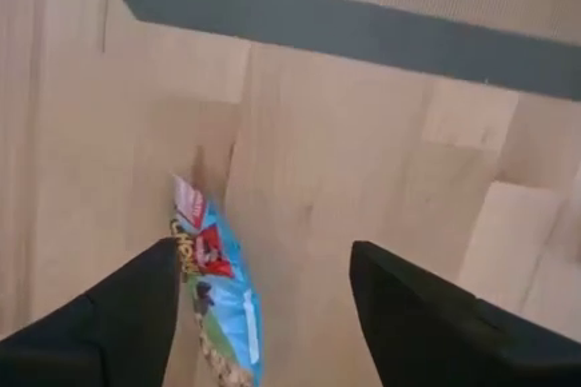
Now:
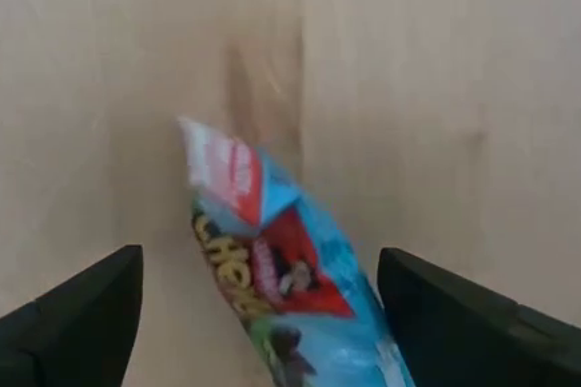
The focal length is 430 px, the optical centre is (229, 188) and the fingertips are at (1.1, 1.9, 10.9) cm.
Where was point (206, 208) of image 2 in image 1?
[178, 218]
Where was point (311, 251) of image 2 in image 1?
[220, 245]
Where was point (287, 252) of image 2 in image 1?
[210, 244]
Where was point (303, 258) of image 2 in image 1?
[216, 247]
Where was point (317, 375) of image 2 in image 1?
[214, 306]
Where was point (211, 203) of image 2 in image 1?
[181, 216]
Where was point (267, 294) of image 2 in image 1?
[198, 261]
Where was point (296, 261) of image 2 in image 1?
[213, 248]
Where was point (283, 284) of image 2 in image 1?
[206, 257]
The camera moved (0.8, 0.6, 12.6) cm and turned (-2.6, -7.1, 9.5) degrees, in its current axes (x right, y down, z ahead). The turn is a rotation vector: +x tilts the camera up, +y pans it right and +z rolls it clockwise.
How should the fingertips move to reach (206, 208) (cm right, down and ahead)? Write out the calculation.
In image 1: (178, 218)
Lens distortion: small, but the shift is too small to rely on once the turn is undone
Depth ≈ 10.6 cm
Right of the camera = (x - centre x) × depth / focal length = (206 - 229) × 10.6 / 430 = -0.6 cm
Down from the camera = (y - centre y) × depth / focal length = (208 - 188) × 10.6 / 430 = 0.5 cm
Offset = (right, down, depth) - fingertips = (-0.6, 0.5, 10.6) - (1.1, 1.9, 10.9) = (-1.7, -1.4, -0.3) cm
If I closed now, would that point be between the fingertips? maybe
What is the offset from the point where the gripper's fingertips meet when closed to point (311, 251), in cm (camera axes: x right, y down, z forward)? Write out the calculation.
In image 1: (220, 245)
Lens distortion: small
Corrected for the turn = (220, 245) rotated by (2.6, 7.1, -9.5) degrees = (281, 222)
Parallax in x = 281 - 311 = -30 px
Pixels from centre = 281 - 229 = 52 px
Depth = (focal length × move right - pixels from centre × move ahead) / parallax = (430 × 0.8 - 52 × 12.6) / (-30) = (344 - 655.2) / (-30) = -311.2 / (-30) = 10.4 cm
Right of the camera = (x - centre x) × depth / focal length = (311 - 229) × 10.4 / 430 = 2.0 cm
Down from the camera = (y - centre y) × depth / focal length = (251 - 188) × 10.4 / 430 = 1.5 cm
Offset = (right, down, depth) - fingertips = (2.0, 1.5, 10.4) - (1.1, 1.9, 10.9) = (0.9, -0.4, -0.5) cm
If I closed now, would that point be between the fingertips? yes
